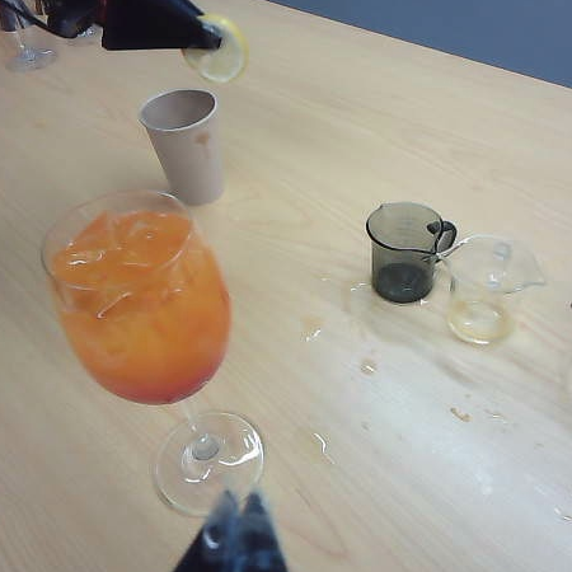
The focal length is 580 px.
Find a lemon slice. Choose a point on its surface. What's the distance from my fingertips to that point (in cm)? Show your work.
Where the fingertips would meet: at (243, 504), depth ≈ 9.6 cm
Lemon slice: at (223, 64), depth ≈ 45.6 cm
Forward = object depth − fingertip depth = 45.6 − 9.6 = 36.0 cm
Right of the fingertips ≈ -4.9 cm
Down from the fingertips ≈ -20.6 cm
Distance = √(forward² + right² + down²) = √(36.0² + (-4.9)² + (-20.6)²) = 41.8 cm
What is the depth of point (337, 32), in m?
0.863
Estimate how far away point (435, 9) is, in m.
1.013
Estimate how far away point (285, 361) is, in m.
0.440
